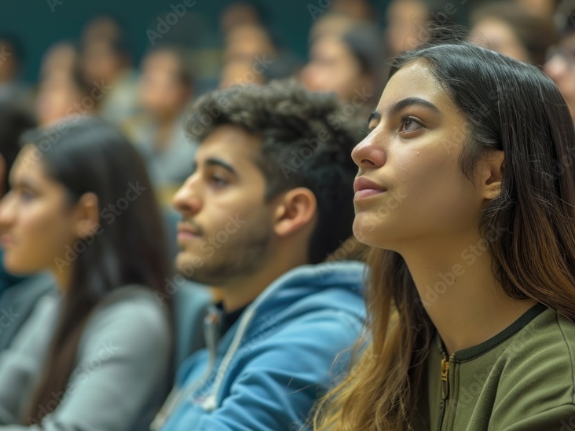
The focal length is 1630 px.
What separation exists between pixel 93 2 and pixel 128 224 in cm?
1088

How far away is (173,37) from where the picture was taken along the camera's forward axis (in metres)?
12.3

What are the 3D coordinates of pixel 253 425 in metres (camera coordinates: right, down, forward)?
(-0.06, 0.35, 2.73)

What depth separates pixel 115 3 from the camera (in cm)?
1460

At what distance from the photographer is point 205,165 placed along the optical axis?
11.2 ft

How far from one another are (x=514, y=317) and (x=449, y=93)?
1.08ft

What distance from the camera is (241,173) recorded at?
3355 millimetres

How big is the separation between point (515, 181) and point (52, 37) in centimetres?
1306

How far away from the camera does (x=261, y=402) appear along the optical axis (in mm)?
2761

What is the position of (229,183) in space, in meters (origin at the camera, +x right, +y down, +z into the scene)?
(-0.12, -0.07, 3.36)

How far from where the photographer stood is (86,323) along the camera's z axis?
3.87 meters

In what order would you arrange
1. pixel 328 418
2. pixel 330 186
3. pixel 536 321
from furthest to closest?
pixel 330 186 → pixel 328 418 → pixel 536 321

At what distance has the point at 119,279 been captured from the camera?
4.03 metres

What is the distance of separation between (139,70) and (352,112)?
1066 centimetres

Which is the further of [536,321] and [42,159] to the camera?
[42,159]

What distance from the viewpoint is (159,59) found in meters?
10.4

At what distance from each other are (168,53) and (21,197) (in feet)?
20.7

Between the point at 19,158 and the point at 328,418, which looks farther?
the point at 19,158

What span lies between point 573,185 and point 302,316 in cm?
96

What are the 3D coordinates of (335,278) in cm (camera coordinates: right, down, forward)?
(9, 12, 316)

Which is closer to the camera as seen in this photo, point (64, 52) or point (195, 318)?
point (195, 318)

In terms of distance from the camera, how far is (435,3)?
29.7 ft

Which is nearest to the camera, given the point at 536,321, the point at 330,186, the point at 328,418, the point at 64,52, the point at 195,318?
the point at 536,321
